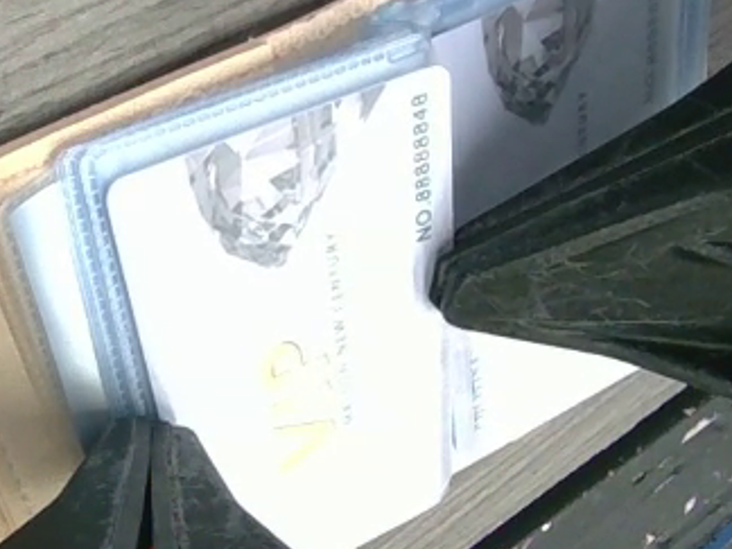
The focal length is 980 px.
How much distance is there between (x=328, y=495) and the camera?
0.572ft

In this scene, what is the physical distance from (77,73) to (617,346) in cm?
9.4

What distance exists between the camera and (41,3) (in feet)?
0.386

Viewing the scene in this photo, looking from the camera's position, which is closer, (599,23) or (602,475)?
(599,23)

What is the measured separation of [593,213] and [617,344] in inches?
0.97

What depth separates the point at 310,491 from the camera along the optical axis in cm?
17.1

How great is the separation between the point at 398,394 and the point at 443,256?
0.027 m

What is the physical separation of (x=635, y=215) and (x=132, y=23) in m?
0.074

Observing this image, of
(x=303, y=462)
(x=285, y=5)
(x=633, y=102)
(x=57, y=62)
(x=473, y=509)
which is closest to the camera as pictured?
(x=57, y=62)

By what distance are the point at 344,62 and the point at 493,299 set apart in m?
0.044

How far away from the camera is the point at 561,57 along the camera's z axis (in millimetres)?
173

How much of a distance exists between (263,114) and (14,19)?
0.037 metres

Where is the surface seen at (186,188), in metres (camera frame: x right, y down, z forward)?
(-0.025, -0.012, 0.134)

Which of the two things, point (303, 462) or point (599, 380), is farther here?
point (599, 380)

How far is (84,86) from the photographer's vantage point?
126mm

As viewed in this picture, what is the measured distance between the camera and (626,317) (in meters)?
0.161

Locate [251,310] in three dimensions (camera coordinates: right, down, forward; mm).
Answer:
(-18, 5, 148)

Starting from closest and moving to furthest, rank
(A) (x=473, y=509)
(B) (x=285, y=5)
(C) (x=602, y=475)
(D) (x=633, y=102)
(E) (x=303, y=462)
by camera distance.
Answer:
(B) (x=285, y=5), (E) (x=303, y=462), (D) (x=633, y=102), (A) (x=473, y=509), (C) (x=602, y=475)

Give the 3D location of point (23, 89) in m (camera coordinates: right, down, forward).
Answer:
(-0.043, -0.024, 0.120)

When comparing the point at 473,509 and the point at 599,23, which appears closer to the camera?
the point at 599,23

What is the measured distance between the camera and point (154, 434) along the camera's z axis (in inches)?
5.28

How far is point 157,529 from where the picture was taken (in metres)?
0.096

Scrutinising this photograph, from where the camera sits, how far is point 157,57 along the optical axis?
0.131 m
